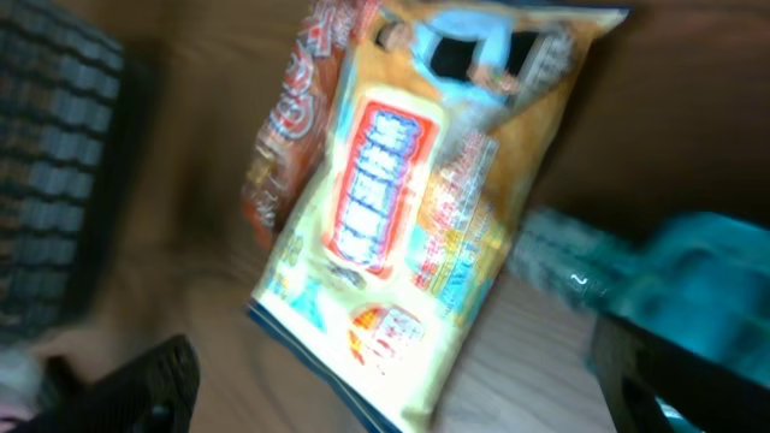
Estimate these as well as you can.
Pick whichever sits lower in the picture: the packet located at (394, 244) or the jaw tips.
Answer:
The jaw tips.
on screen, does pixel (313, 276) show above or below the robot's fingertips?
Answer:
Above.
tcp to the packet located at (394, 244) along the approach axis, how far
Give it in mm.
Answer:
92 millimeters.
